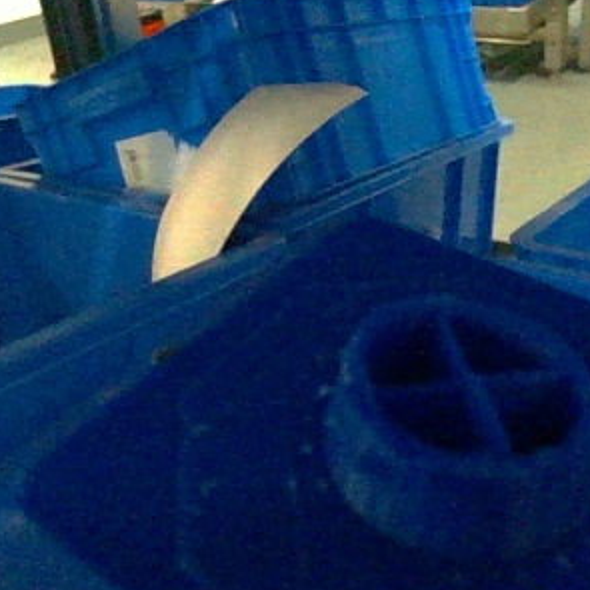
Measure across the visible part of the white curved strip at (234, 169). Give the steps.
Actual size ≈ 17.3 cm
Opposite edges: (152, 259), (314, 84)
Apparent size = √((314 - 152)² + (259 - 84)²) = 238 px
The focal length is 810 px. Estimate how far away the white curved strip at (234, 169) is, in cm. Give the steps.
Distance from the camera = focal length × actual size / apparent size = 810 × 17.3 / 238 = 58.9 cm
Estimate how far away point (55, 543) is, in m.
0.07
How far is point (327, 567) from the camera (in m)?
0.07
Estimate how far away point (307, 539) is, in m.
0.07
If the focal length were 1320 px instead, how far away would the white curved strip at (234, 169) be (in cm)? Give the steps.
Distance from the camera = focal length × actual size / apparent size = 1320 × 17.3 / 238 = 95.9 cm
